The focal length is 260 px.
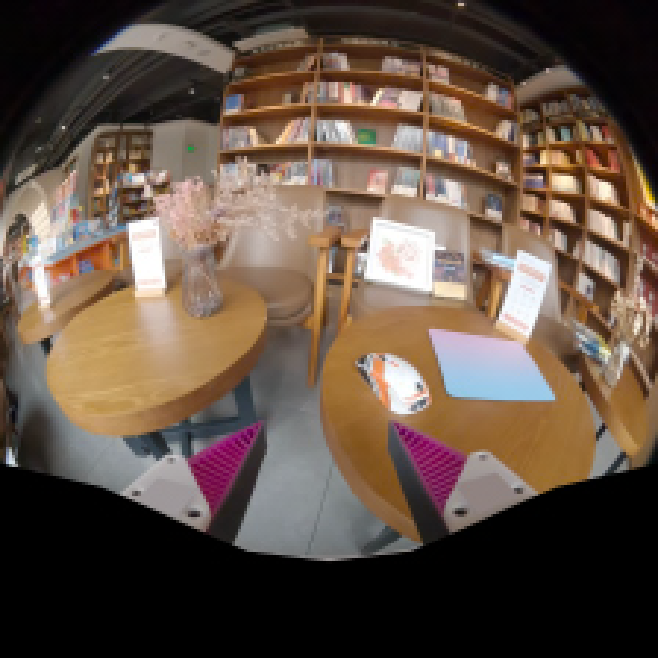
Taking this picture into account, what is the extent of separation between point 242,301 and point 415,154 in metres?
1.712

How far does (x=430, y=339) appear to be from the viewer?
0.491 meters

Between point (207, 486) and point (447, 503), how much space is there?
0.092m

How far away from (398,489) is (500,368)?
332mm

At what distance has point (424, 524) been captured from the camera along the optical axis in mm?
71

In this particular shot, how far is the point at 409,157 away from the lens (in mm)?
1585

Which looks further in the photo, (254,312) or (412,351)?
(254,312)

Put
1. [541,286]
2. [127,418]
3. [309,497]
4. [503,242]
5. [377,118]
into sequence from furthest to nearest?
1. [377,118]
2. [503,242]
3. [309,497]
4. [541,286]
5. [127,418]

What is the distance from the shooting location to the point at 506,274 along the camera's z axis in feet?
2.381

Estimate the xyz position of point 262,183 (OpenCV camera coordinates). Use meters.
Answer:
(-0.116, -0.252, 0.388)

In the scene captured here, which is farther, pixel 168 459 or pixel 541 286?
pixel 541 286

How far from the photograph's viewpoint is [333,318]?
1.612 meters

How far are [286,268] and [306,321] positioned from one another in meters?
0.306

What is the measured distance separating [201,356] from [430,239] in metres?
0.993

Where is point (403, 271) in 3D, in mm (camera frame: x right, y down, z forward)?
(306, -231, 1010)

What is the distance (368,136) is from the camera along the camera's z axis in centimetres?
161.7

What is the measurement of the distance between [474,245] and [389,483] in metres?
2.323

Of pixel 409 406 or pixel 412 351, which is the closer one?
pixel 409 406

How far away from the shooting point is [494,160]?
1.499 meters

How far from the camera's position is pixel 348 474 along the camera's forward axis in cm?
25.7

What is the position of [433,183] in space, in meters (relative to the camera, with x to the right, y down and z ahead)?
(0.772, -1.073, 1.579)

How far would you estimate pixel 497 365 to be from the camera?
0.416m

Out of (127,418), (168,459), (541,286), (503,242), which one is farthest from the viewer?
(503,242)
